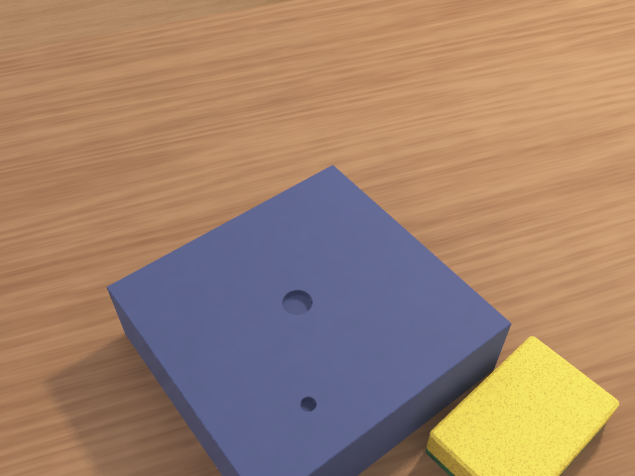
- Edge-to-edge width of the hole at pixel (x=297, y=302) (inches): 0.8
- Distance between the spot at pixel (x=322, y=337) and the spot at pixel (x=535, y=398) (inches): 5.9
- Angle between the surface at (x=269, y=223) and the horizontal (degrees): 0
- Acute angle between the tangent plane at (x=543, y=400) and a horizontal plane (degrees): 0
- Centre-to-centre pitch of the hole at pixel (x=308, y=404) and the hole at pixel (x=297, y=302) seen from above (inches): 3.1
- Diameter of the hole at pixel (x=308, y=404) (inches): 0.4
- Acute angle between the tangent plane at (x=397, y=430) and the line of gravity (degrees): 0
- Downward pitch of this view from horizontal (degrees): 50
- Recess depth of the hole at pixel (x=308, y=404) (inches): 0.2
